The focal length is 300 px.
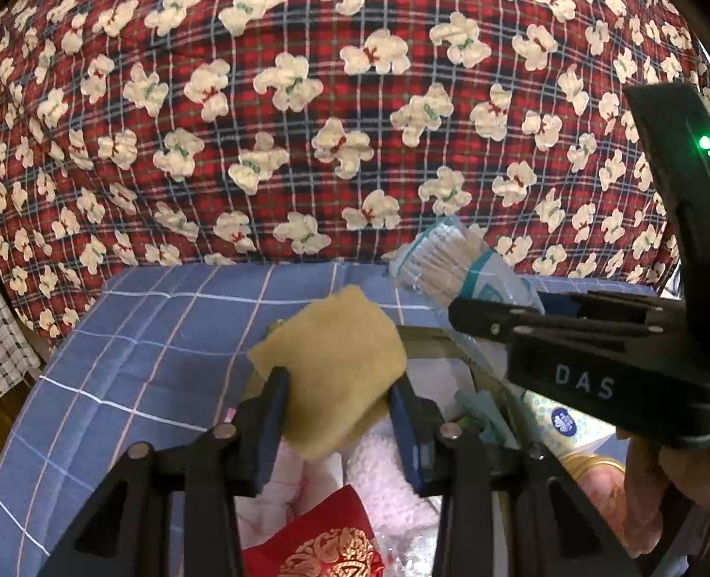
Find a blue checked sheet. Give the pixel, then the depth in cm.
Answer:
(152,336), 28.6 cm

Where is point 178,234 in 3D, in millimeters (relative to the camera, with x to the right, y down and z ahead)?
(-265, -85, 387)

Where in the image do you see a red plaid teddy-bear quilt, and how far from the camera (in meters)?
(298,113), 0.285 meters

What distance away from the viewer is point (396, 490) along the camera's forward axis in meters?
0.15

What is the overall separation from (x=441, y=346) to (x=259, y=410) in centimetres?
22.1

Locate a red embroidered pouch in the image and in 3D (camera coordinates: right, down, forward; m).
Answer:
(327, 554), at (-0.011, 0.121, 0.094)

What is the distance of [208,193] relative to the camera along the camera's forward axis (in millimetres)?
338

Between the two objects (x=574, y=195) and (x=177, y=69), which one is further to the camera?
(x=574, y=195)

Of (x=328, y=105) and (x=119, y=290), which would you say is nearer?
(x=328, y=105)

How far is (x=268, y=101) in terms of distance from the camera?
0.27m

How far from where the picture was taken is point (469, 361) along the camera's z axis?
27.2 centimetres

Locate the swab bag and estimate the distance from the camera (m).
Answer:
(443, 264), 0.163 m

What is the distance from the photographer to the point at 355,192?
1.169 feet

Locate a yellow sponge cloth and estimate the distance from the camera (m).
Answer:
[332, 356], 0.111 m

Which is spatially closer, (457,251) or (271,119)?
(457,251)

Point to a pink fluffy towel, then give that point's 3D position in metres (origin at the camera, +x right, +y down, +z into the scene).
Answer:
[380,473], at (0.018, 0.114, 0.158)

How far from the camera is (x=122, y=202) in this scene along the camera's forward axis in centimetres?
33.9

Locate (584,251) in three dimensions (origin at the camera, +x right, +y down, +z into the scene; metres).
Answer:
(0.438, -0.075, 0.437)

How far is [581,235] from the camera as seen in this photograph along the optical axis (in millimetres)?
418

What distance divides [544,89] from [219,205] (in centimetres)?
46.8

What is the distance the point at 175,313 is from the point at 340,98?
322 mm

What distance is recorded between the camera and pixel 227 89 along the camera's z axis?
0.26m

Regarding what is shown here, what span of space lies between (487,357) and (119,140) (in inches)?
18.38
